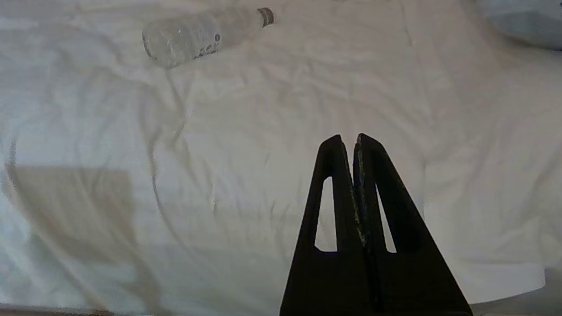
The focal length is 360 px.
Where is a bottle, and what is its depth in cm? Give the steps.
Position in the image: (204, 34)
Edges: (204, 11), (213, 53)
Size in the image = √((213 - 204)² + (53 - 11)²) = 43 px
Real size ≈ 6.6 cm
Distance from the camera = focal length × real size / size in the image = 360 × 6.6 / 43 = 55.3 cm
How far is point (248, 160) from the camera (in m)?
0.377
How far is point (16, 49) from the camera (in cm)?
50.0
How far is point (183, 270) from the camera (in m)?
0.393
